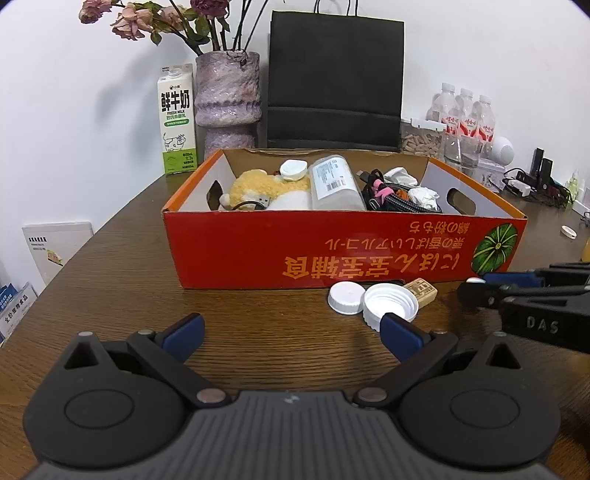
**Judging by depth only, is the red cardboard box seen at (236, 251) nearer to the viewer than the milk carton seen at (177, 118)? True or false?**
True.

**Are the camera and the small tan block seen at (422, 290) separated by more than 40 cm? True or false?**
False.

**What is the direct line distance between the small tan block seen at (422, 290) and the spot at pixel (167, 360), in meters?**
0.195

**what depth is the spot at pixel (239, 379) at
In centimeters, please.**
15.1

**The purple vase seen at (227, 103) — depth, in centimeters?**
44.4

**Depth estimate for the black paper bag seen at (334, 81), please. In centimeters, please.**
44.0

